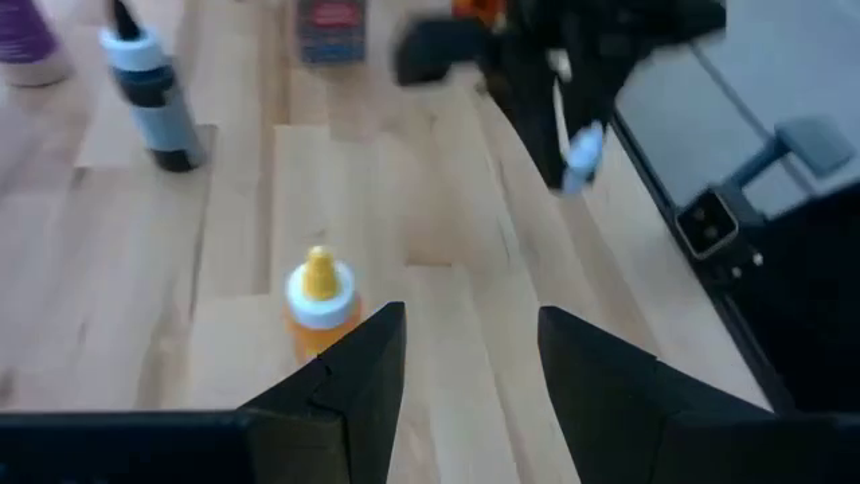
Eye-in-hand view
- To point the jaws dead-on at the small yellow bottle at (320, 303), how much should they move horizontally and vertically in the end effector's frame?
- left: 5.5 cm and down: 2.5 cm
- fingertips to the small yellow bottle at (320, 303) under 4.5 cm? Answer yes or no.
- no
